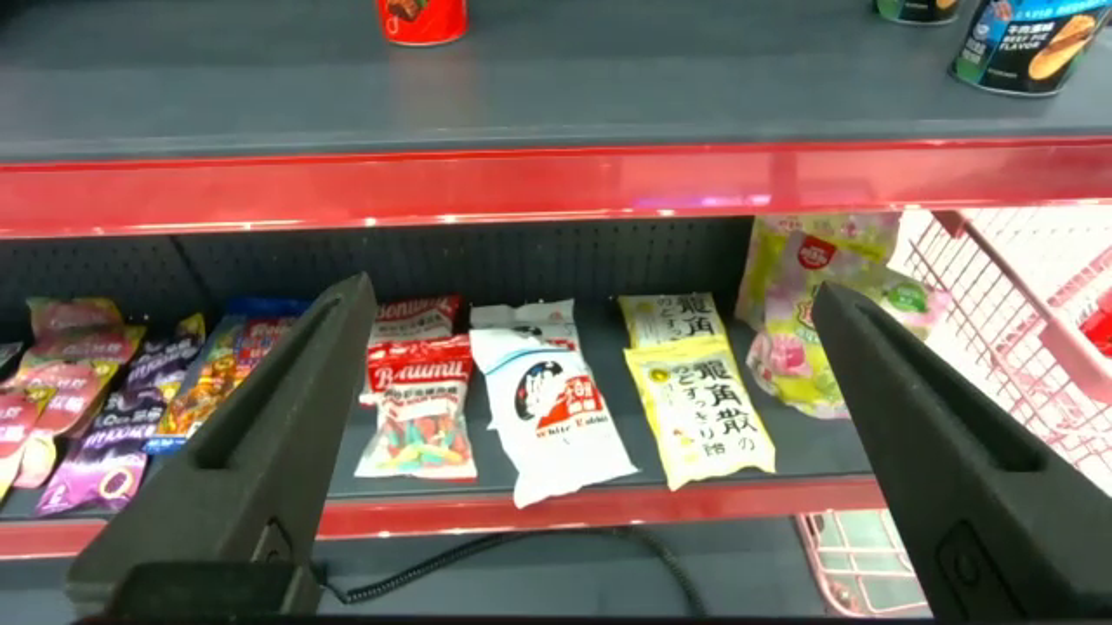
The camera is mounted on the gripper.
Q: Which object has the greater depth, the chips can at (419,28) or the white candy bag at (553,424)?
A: the white candy bag
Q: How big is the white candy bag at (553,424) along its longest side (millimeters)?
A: approximately 170mm
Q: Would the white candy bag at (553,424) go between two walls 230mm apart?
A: yes
